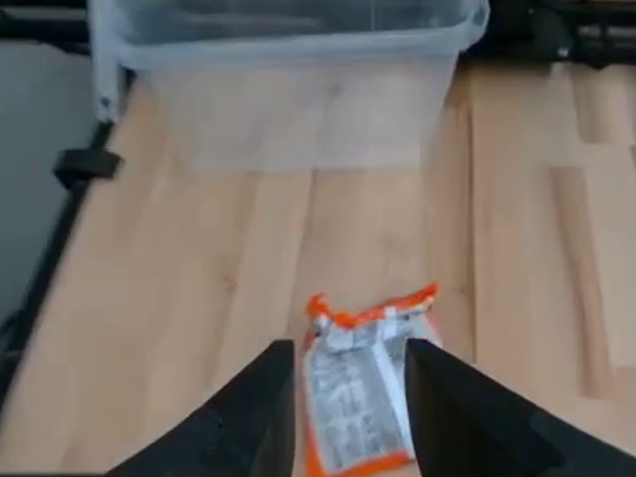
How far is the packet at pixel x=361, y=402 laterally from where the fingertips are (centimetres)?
2.5cm right
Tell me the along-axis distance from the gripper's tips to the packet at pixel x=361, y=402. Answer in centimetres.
Approx. 19.8cm
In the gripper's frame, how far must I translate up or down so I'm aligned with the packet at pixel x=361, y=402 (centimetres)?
14.7cm down
